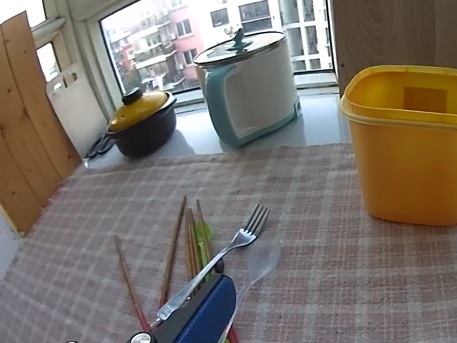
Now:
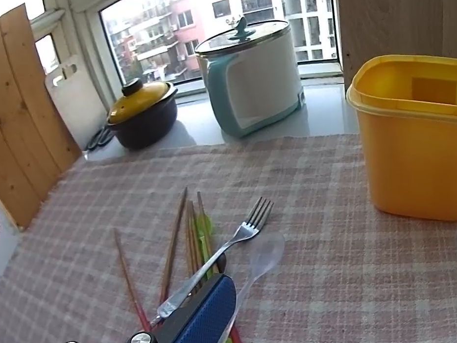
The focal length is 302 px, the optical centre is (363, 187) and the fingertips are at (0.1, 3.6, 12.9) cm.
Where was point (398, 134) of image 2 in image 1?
[389, 142]
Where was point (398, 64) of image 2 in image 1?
[390, 74]
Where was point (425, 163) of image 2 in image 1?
[416, 170]
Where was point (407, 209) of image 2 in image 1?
[399, 215]
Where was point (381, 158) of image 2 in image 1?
[373, 165]
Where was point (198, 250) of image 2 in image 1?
[197, 256]
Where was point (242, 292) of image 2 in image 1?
[240, 295]
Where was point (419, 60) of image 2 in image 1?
[410, 70]
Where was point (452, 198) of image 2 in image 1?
[443, 204]
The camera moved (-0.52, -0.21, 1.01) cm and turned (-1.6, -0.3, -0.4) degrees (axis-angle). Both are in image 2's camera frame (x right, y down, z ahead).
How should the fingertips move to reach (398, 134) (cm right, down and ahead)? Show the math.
Same point in image 1: (389, 142)
Lens distortion: small
With the camera's turn undone = (389, 142) rotated by (1.6, 0.3, 0.4) degrees = (391, 134)
Shift in x = 391 − 398 = -7 px, too small to triangulate
Depth ≈ 24.1 cm
Right of the camera = (x − centre x) × depth ÷ focal length = (398 − 363) × 24.1 ÷ 302 = 2.8 cm
Down from the camera = (y − centre y) × depth ÷ focal length = (134 − 187) × 24.1 ÷ 302 = -4.2 cm
From the fingertips = (right, down, depth) − fingertips = (2.8, -4.2, 24.1) − (0.1, 3.6, 12.9) = (2.7, -7.8, 11.2) cm
If I closed now, would that point be between the fingertips? no
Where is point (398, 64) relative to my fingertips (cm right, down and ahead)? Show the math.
Same point in image 1: (390, 74)
Lens distortion: small
With the camera's turn undone = (390, 74) rotated by (1.6, 0.3, 0.4) degrees = (393, 64)
Shift in x = 393 − 398 = -5 px, too small to triangulate
Depth ≈ 30.3 cm
Right of the camera ≈ 3.8 cm
Down from the camera ≈ -13.2 cm
From the fingertips = (right, down, depth) − fingertips = (3.8, -13.2, 30.3) − (0.1, 3.6, 12.9) = (3.7, -16.8, 17.4) cm
If I closed now, would that point be between the fingertips? no
